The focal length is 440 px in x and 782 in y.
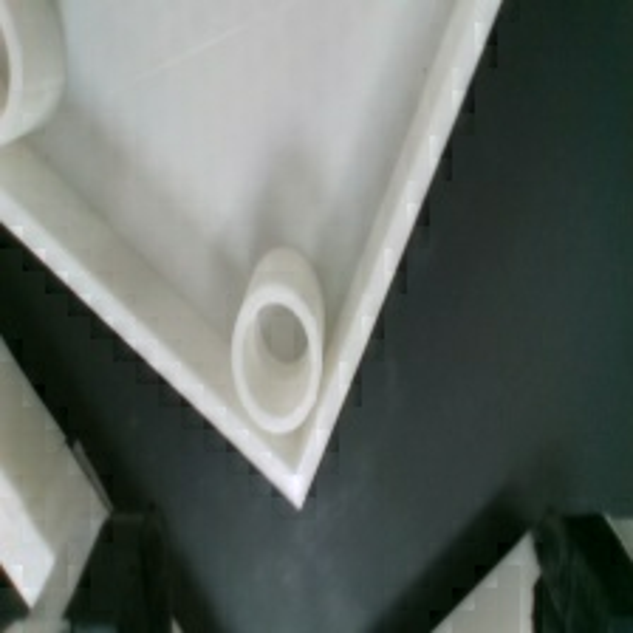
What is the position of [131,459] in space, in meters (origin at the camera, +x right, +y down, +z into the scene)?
(-0.084, 0.037, 0.198)

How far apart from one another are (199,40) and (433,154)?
0.087 metres

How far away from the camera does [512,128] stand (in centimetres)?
16.7

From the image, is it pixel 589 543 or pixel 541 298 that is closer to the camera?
pixel 589 543

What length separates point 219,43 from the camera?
16.2 cm

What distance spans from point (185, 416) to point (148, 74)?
80 mm

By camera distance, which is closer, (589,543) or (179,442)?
(589,543)

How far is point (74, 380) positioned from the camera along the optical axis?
0.631ft

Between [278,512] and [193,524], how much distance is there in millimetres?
39

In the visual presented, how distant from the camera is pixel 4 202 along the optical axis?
15.2 cm

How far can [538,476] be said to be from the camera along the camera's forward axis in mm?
194

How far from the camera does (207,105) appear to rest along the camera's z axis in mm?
166

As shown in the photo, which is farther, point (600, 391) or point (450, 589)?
point (450, 589)

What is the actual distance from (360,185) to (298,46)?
0.036 metres

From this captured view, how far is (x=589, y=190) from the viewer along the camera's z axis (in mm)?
170

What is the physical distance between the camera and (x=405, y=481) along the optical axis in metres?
0.197

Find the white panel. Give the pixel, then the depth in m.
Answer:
(199, 199), 0.173 m

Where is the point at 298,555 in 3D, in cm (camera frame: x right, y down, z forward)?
(-1.0, 6.3, 20.4)
